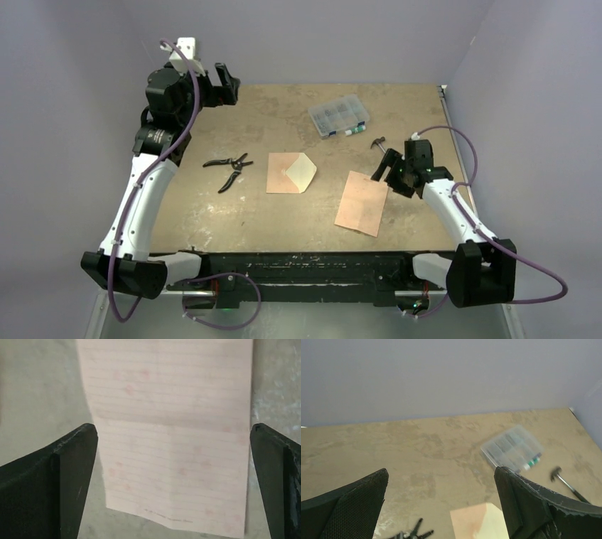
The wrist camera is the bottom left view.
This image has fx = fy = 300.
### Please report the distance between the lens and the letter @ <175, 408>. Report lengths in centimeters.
23.9cm

